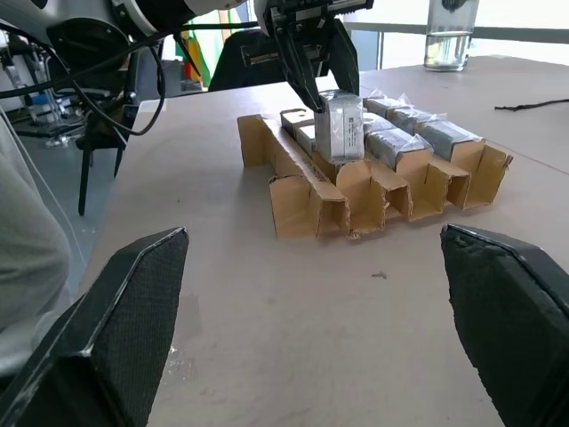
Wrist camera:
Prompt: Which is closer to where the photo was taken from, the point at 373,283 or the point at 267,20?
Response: point at 373,283

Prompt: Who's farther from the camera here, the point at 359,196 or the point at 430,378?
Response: point at 359,196

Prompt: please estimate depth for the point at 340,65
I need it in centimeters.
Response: 26.4

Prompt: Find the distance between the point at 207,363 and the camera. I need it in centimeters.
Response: 16.4

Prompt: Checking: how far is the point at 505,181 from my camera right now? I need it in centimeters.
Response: 29.2

